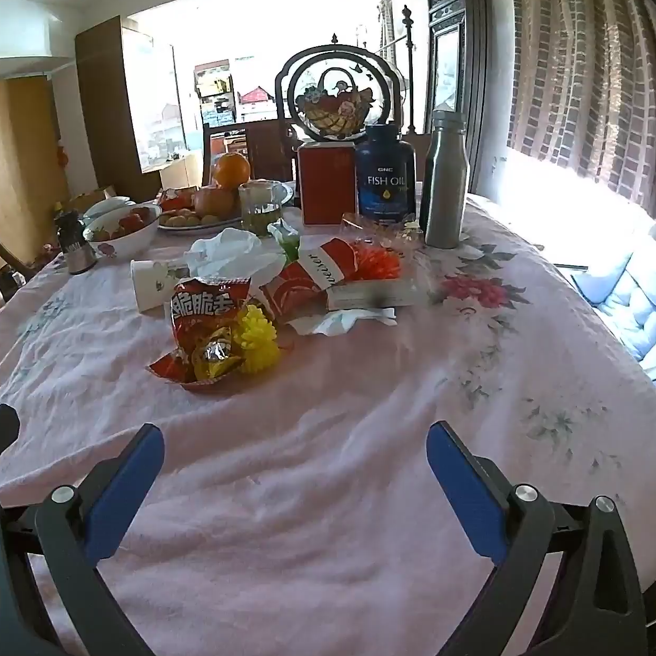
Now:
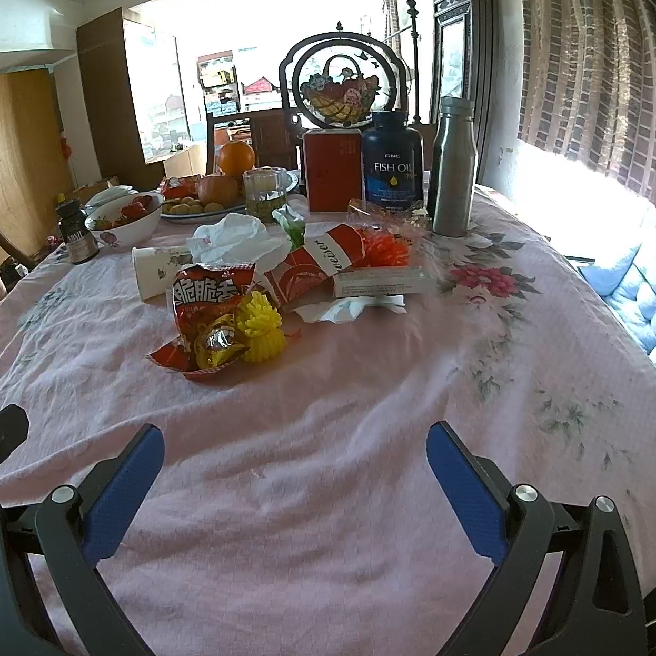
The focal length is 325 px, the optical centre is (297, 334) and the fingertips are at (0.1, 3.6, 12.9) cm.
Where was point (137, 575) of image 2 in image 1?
[137, 577]
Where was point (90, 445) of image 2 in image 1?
[91, 453]
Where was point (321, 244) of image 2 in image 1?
[314, 258]
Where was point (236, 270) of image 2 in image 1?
[232, 285]
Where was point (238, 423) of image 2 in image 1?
[234, 432]
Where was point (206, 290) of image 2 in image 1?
[203, 304]
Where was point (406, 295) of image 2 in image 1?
[397, 307]
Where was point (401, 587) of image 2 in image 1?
[390, 587]
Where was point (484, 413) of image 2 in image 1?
[472, 420]
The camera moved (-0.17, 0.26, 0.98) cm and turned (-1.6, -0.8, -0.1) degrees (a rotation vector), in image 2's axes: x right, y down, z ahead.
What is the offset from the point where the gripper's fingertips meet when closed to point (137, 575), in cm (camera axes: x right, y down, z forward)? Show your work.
Match in image 1: (137, 577)
Lens distortion: too large to triangulate
Depth by eye ≈ 13.0 cm
Right of the camera ≈ -9.2 cm
Down from the camera ≈ 13.7 cm
From the fingertips = (right, down, depth) - fingertips = (-9.2, 13.7, 13.0) - (0.1, 3.6, 12.9) = (-9.3, 10.1, 0.1) cm
Is that point where the fingertips would close? no
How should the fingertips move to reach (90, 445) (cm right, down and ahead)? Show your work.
Match in image 1: (91, 453)
Lens distortion: too large to triangulate
Depth by eye ≈ 19.6 cm
Right of the camera ≈ -15.5 cm
Down from the camera ≈ 8.2 cm
From the fingertips = (right, down, depth) - fingertips = (-15.5, 8.2, 19.6) - (0.1, 3.6, 12.9) = (-15.6, 4.6, 6.7) cm
Is that point where the fingertips would close? no
